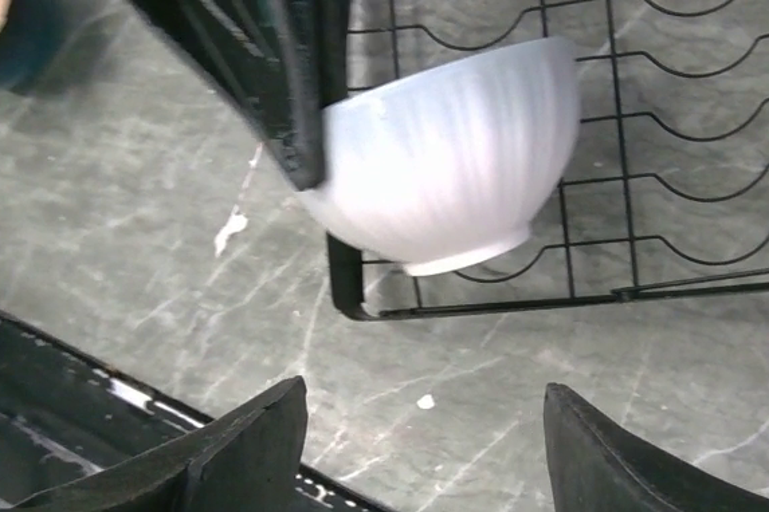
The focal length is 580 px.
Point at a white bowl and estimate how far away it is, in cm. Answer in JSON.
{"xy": [451, 141], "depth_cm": 17.4}
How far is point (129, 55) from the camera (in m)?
0.408
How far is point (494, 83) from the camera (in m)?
0.172
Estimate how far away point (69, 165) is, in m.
0.415
